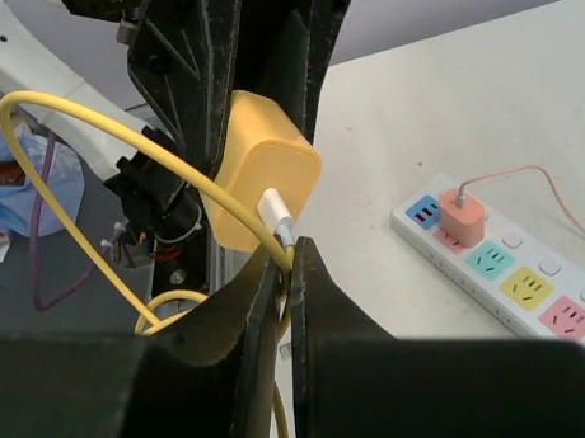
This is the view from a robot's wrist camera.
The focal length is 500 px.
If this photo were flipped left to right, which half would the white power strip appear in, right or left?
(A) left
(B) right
(A) left
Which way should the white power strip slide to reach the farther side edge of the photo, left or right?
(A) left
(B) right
(A) left
